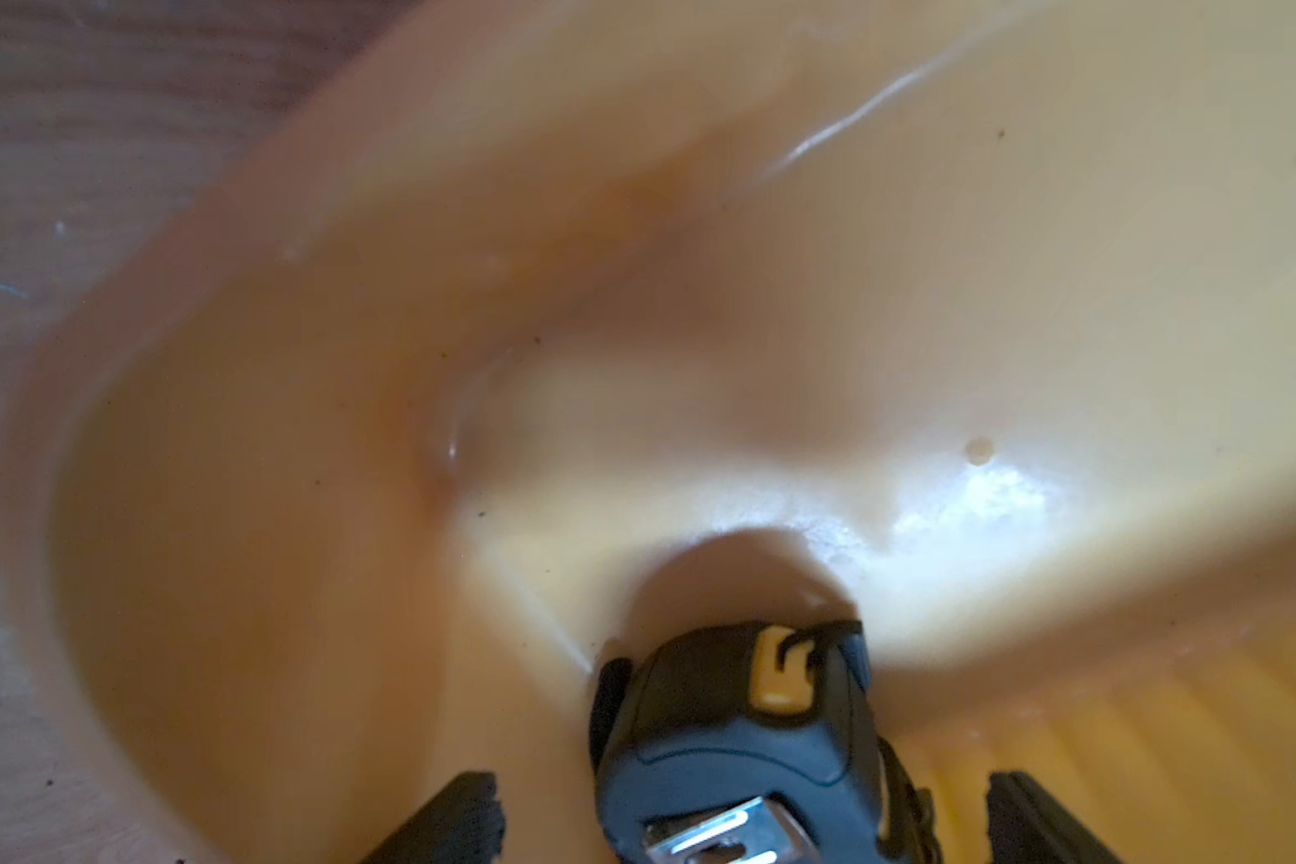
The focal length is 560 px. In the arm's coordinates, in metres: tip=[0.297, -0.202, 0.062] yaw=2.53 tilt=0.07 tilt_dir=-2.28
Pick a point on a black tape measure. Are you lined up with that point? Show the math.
Black tape measure: at (733, 715)
Where the gripper would land: (730, 740)
Gap right in the image ≈ 0.000 m
Gap up in the image ≈ 0.004 m
Image right, in the arm's axes = (cos(yaw), sin(yaw)) = (cos(2.53), sin(2.53)) = (-0.819, 0.574)
Image up, in the arm's axes = (-sin(yaw), cos(yaw)) = (-0.574, -0.819)
Move = gap right * image right + gap up * image up = 0.000 * (-0.819, 0.574) + 0.004 * (-0.574, -0.819) = (-0.002, -0.003) m
Target = tip + move = (0.297, -0.202) + (-0.002, -0.003) = (0.295, -0.205) m
Length of the move = sqrt((-0.002)^2 + (-0.003)^2) = 0.004 m
Lined up (within 0.02 m)? 0.004 < 0.02, so yes
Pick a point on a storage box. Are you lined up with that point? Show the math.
Storage box: at (1137, 346)
Where the gripper would land: (730, 740)
Gap right in the image ≈ 0.078 m
Gap up in the image ≈ 0.065 m
Image right, in the arm's axes = (cos(yaw), sin(yaw)) = (cos(2.53), sin(2.53)) = (-0.819, 0.574)
Image up, in the arm's axes = (-sin(yaw), cos(yaw)) = (-0.574, -0.819)
Move = gap right * image right + gap up * image up = 0.078 * (-0.819, 0.574) + 0.065 * (-0.574, -0.819) = (-0.101, -0.008) m
Target = tip + move = (0.297, -0.202) + (-0.101, -0.008) = (0.196, -0.210) m
Length of the move = sqrt((-0.101)^2 + (-0.008)^2) = 0.101 m
Lined up (within 0.02 m)? 0.101 >= 0.02, so no
